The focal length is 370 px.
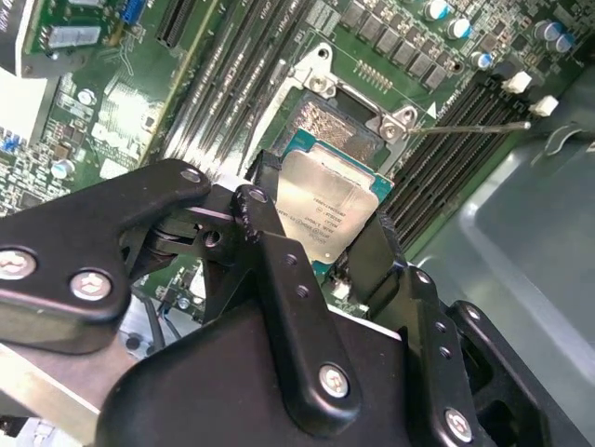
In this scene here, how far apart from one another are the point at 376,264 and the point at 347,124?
0.297 feet

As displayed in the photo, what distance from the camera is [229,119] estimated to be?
0.20m

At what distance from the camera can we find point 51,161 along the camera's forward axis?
20.9cm

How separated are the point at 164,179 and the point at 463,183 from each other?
176mm

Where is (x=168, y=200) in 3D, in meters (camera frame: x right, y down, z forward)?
(-0.032, -0.005, 0.094)

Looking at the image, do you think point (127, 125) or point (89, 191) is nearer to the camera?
point (89, 191)

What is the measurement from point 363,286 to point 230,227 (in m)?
0.06

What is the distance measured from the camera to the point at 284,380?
64 mm

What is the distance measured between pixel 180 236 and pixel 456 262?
16.4cm

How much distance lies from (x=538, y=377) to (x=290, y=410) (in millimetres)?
126

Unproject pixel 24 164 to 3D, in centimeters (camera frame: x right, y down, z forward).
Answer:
(-15.6, -3.2, 21.0)

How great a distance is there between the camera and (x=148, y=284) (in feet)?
0.82

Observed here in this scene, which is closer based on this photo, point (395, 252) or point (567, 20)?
point (395, 252)

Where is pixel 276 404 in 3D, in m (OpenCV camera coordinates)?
(-0.003, 0.031, 0.062)

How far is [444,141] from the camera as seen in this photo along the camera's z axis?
20.7 centimetres

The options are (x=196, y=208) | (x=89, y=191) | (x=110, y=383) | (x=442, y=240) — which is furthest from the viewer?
(x=442, y=240)

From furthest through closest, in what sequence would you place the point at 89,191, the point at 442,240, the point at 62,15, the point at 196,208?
the point at 442,240, the point at 62,15, the point at 196,208, the point at 89,191

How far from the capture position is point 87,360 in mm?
60

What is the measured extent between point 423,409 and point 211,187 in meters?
0.08

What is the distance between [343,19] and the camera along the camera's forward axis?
176 mm

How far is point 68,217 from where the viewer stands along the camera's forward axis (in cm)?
7.2

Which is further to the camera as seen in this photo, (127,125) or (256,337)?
(127,125)

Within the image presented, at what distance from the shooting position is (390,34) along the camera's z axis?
17.7 cm
